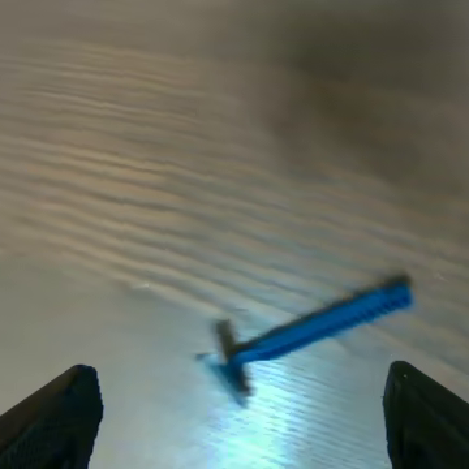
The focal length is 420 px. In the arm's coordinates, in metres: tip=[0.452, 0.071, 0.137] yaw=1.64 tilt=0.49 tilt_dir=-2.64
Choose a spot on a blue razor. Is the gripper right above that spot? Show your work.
Blue razor: pixel (313, 331)
Spot straight below the gripper: (284, 292)
Offset right in the image ≈ 0.016 m
Offset up in the image ≈ -0.020 m
Image right, in the arm's axes = (cos(yaw), sin(yaw)) = (cos(1.64), sin(1.64)) = (-0.069, 0.998)
Image up, in the arm's axes = (-sin(yaw), cos(yaw)) = (-0.998, -0.069)
Move = offset right × image right + offset up × image up = 0.016 × (-0.069, 0.998) + (-0.020) × (-0.998, -0.069) = (0.019, 0.017) m
New position = tip + move = (0.452, 0.071) + (0.019, 0.017) = (0.471, 0.088) m
Length of the move = √(0.019² + 0.017²) = 0.025 m
Lined up (within 0.02 m)? 0.025 ≥ 0.02, so no
